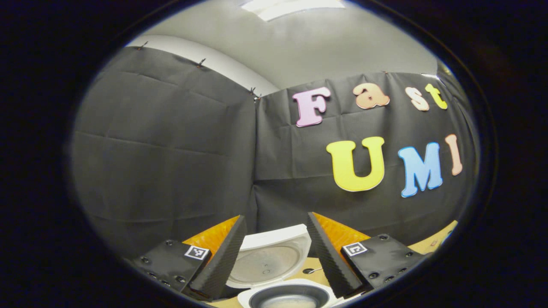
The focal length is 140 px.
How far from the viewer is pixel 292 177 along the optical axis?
889mm

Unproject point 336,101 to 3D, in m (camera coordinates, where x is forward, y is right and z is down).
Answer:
(0.880, 0.473, -0.467)

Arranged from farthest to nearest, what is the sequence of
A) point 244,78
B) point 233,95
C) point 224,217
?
point 244,78 > point 233,95 > point 224,217

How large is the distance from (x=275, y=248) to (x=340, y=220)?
593mm

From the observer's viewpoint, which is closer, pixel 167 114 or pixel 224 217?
pixel 167 114

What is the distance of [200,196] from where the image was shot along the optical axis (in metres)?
0.65

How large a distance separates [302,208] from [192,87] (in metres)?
1.15

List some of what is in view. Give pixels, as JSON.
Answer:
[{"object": "white rice cooker", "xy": [282, 285]}]

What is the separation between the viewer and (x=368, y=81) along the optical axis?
75.2 centimetres

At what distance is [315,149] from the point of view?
2.845ft

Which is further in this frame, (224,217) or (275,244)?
(224,217)

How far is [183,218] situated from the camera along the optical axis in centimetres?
52.8

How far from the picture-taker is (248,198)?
94.5cm

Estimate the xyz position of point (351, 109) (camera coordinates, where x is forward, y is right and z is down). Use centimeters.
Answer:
(80.1, 54.3, -37.0)

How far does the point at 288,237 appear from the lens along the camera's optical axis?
24.9 centimetres

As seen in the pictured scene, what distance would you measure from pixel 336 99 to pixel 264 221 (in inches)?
45.64

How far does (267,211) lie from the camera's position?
2.947ft

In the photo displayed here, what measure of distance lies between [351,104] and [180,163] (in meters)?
1.17
